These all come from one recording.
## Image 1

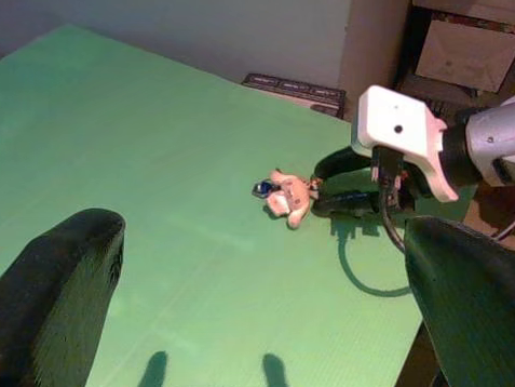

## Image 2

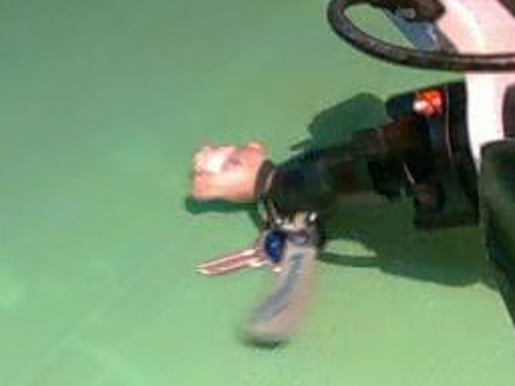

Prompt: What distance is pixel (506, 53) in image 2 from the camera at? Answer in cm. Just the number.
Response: 31.4

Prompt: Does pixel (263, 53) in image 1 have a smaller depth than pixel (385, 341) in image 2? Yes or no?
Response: no

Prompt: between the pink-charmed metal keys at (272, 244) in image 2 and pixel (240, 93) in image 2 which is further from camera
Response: pixel (240, 93) in image 2

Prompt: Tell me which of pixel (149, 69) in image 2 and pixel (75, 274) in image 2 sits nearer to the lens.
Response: pixel (75, 274) in image 2

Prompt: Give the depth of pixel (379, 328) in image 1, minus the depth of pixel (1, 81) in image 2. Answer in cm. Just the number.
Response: -10.8

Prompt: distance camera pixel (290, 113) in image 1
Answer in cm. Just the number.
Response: 50.1

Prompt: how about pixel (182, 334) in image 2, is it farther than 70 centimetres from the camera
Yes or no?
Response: no

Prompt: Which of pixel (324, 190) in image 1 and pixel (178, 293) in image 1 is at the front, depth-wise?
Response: pixel (178, 293) in image 1

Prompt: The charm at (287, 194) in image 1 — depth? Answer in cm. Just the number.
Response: 39.2

